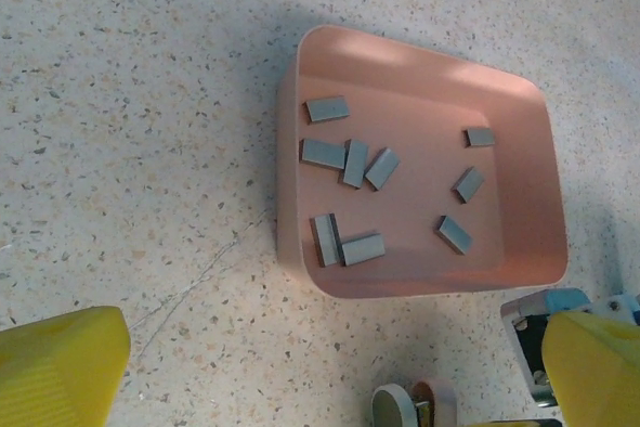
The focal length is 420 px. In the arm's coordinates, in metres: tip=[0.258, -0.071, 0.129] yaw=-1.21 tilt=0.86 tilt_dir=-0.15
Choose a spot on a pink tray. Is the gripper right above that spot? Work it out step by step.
Pink tray: pixel (288, 134)
Spot straight below the gripper: (206, 306)
Offset right in the image ≈ 0.024 m
Offset up in the image ≈ 0.078 m
Image right, in the arm's axes = (cos(yaw), sin(yaw)) = (cos(-1.21), sin(-1.21)) = (0.353, -0.936)
Image up, in the arm's axes = (-sin(yaw), cos(yaw)) = (0.936, 0.353)
Move = offset right × image right + offset up × image up = 0.024 × (0.353, -0.936) + 0.078 × (0.936, 0.353) = (0.081, 0.005) m
Target = tip + move = (0.258, -0.071) + (0.081, 0.005) = (0.339, -0.066) m
Length of the move = √(0.081² + 0.005²) = 0.081 m
Lined up (within 0.02 m)? 0.081 ≥ 0.02, so no
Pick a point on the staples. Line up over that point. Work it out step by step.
Staples: pixel (355, 164)
Spot straight below the gripper: (206, 306)
Offset right in the image ≈ 0.075 m
Offset up in the image ≈ 0.077 m
Image right, in the arm's axes = (cos(yaw), sin(yaw)) = (cos(-1.21), sin(-1.21)) = (0.353, -0.936)
Image up, in the arm's axes = (-sin(yaw), cos(yaw)) = (0.936, 0.353)
Move = offset right × image right + offset up × image up = 0.075 × (0.353, -0.936) + 0.077 × (0.936, 0.353) = (0.099, -0.043) m
Target = tip + move = (0.258, -0.071) + (0.099, -0.043) = (0.357, -0.114) m
Length of the move = √(0.099² + (-0.043)²) = 0.108 m
Lined up before moving (within 0.02 m)? 0.108 ≥ 0.02, so no
